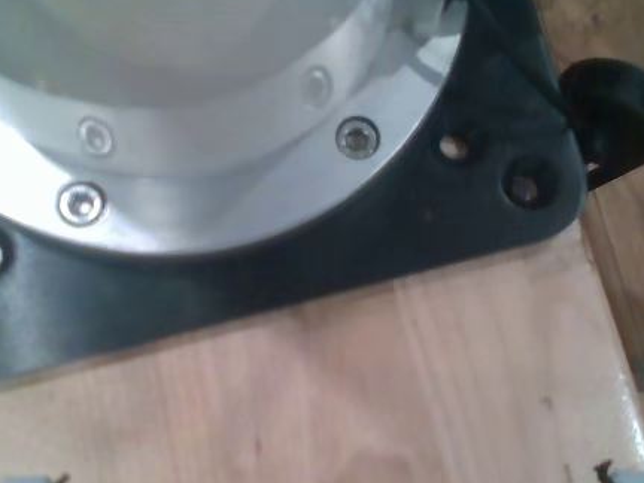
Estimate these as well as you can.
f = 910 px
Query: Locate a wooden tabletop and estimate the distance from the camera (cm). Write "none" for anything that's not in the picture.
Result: (x=361, y=398), 18 centimeters
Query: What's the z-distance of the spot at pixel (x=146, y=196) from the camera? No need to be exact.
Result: 16 centimeters.
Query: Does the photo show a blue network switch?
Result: No.
